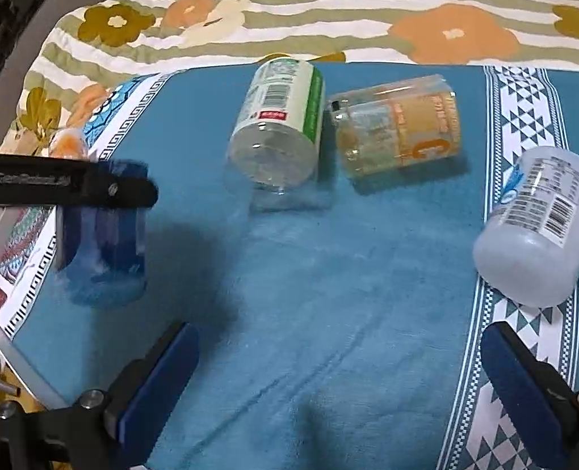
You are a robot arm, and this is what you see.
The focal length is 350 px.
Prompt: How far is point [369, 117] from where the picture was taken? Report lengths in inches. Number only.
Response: 7.9

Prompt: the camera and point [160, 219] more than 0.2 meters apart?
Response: yes

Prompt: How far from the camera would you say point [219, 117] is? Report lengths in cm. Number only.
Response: 34.1

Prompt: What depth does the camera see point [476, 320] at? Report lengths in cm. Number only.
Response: 17.3

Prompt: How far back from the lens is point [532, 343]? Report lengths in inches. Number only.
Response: 6.1

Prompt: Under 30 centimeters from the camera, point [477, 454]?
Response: yes

